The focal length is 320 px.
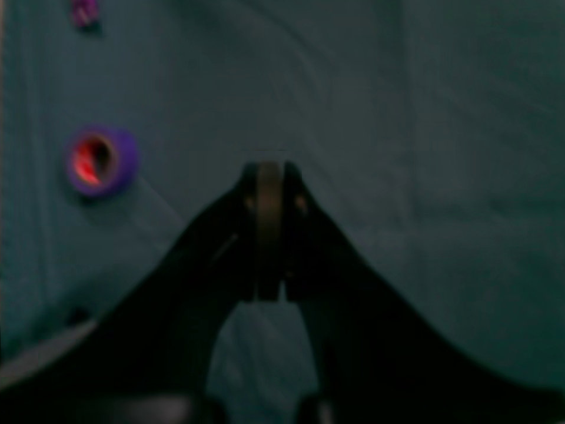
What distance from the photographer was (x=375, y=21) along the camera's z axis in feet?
0.629

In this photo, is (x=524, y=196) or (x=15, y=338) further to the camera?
(x=15, y=338)

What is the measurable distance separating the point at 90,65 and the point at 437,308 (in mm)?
292

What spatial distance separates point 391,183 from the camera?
0.603 ft

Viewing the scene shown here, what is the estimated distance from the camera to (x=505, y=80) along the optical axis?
6.85 inches

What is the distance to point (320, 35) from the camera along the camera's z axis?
0.198 metres

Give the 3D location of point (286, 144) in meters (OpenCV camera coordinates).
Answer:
(0.002, -0.042, 0.199)

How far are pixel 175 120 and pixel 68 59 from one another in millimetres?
117

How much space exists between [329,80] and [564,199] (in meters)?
0.138

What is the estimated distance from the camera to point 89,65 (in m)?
0.241

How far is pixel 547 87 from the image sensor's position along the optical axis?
16.9cm

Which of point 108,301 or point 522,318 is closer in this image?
point 522,318

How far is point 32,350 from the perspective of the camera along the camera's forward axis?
24.5 cm

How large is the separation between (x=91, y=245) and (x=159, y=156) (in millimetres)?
86

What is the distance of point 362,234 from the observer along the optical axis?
0.609 ft

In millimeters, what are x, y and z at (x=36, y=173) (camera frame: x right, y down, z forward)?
(-198, -31, 248)

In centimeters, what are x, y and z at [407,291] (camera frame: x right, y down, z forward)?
(7.0, 4.4, 18.1)

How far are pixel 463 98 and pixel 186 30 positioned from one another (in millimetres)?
182

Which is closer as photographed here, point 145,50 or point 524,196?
point 524,196

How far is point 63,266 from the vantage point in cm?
23.7

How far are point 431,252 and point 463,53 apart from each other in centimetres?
11.1
